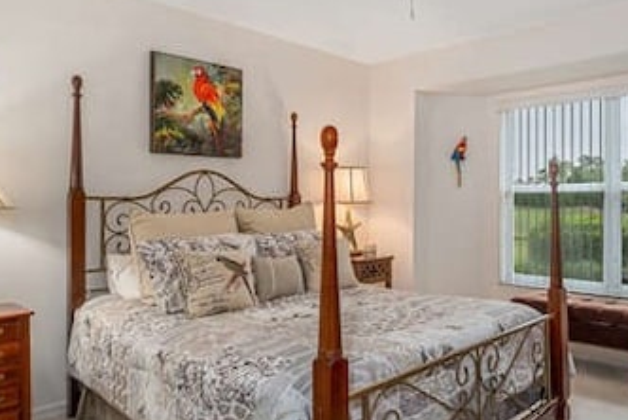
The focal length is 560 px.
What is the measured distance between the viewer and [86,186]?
3752mm

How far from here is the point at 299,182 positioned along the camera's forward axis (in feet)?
15.8

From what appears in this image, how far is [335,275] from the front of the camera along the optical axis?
1.64m

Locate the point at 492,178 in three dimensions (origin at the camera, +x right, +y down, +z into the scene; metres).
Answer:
(1.74, -0.30, 5.20)

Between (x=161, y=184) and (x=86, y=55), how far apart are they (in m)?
0.88

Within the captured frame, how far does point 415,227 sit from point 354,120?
1.19 metres

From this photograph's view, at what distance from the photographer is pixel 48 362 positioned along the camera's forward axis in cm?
357

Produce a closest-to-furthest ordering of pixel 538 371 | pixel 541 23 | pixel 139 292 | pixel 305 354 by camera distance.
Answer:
pixel 305 354 → pixel 538 371 → pixel 139 292 → pixel 541 23

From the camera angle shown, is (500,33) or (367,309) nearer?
(367,309)

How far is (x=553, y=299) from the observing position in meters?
2.84

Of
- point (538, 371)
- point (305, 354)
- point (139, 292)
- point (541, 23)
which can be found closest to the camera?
point (305, 354)

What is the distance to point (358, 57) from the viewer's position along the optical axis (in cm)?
530

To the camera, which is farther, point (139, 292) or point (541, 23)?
point (541, 23)

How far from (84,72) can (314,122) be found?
1862 millimetres

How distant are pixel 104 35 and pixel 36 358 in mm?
2016

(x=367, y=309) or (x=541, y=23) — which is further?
(x=541, y=23)

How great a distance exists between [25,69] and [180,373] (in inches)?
86.3

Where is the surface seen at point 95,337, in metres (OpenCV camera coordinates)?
(-1.11, 0.68, 3.10)

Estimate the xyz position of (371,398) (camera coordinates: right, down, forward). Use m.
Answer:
(0.20, 0.65, 1.85)

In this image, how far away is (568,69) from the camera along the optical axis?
409 cm

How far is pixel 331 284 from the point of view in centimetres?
163

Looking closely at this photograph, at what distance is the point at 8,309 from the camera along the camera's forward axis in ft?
10.3

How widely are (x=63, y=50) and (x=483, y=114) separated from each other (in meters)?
3.44
